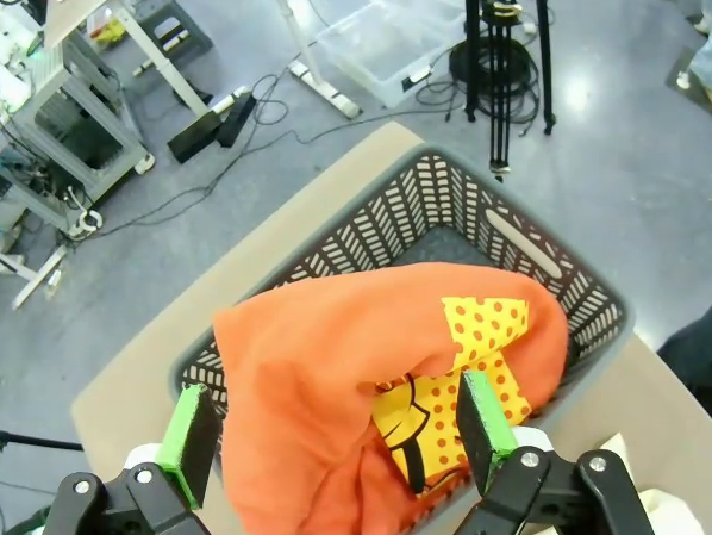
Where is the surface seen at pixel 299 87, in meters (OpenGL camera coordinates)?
(-0.258, 0.825, -1.863)

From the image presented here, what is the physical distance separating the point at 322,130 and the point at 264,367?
1601mm

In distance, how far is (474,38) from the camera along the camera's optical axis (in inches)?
45.86

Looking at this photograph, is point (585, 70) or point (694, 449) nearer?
point (694, 449)

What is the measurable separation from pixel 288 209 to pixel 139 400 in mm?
301

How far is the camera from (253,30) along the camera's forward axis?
2191 millimetres

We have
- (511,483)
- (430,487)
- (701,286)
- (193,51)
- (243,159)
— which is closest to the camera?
(511,483)

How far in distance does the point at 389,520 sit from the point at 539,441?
204mm

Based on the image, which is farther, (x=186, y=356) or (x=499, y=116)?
(x=499, y=116)

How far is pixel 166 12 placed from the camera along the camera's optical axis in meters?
1.909

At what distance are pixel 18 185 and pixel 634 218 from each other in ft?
8.027

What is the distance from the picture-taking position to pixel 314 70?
1.695m

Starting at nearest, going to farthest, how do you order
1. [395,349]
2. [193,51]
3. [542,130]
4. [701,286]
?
[395,349] → [701,286] → [542,130] → [193,51]

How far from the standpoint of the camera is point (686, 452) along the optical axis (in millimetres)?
296

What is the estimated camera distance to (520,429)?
0.359 ft

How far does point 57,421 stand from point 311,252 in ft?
6.182

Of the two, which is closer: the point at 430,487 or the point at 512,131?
the point at 430,487

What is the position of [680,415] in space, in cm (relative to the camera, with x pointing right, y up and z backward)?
(31.0, -13.9, -31.2)

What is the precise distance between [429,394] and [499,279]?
0.099 meters

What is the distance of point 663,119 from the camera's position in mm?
1345

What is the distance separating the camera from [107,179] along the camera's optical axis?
1.788m

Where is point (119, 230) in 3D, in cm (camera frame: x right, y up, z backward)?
(-110.5, 17.8, -181.7)

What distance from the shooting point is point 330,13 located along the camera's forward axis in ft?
6.655
